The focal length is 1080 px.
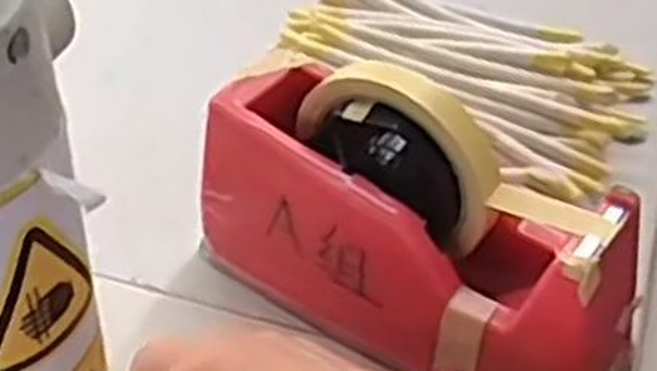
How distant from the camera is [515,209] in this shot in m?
0.44

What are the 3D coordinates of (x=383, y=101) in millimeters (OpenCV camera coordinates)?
(23, -35, 453)

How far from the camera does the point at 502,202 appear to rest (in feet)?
1.46

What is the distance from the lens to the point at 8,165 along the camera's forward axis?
9.10 inches

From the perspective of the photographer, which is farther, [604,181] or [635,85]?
[635,85]

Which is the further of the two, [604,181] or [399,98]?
[604,181]

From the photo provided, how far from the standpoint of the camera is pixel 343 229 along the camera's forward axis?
1.511 ft

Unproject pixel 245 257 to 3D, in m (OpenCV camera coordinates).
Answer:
(-0.039, 0.034, 0.513)

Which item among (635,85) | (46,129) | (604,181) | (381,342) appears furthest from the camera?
(635,85)

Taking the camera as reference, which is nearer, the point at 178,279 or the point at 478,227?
the point at 478,227

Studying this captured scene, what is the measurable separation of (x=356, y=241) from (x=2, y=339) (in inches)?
8.75

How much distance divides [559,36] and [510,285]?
0.21m

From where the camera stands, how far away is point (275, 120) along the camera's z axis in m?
0.48

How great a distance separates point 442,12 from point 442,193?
0.766ft

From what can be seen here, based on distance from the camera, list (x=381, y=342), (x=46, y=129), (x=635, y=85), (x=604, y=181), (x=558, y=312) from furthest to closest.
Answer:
(x=635, y=85), (x=604, y=181), (x=381, y=342), (x=558, y=312), (x=46, y=129)

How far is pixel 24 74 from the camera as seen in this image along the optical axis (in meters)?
0.22

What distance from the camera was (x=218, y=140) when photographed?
0.49 metres

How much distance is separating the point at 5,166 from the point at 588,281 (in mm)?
250

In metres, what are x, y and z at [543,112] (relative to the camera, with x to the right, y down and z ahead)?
(0.117, -0.040, 0.590)

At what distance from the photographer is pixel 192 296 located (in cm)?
52.4

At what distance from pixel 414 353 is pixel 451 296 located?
0.144 feet

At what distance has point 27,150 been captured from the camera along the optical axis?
0.23 meters

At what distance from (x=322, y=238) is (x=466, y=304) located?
2.67 inches
